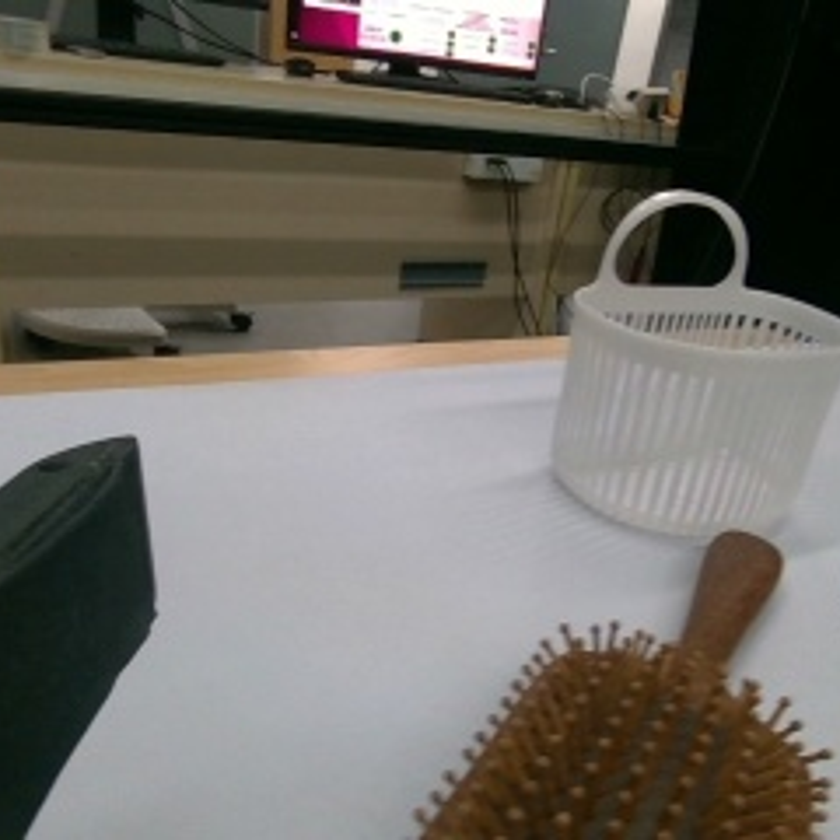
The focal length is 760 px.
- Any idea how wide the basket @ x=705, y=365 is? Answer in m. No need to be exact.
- about 0.12 m
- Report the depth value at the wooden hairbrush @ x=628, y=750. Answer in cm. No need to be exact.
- about 19 cm
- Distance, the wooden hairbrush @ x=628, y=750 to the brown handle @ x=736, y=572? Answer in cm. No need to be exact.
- about 13 cm
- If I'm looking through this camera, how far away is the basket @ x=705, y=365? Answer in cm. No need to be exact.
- about 31 cm
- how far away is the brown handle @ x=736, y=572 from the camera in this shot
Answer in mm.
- about 297 mm
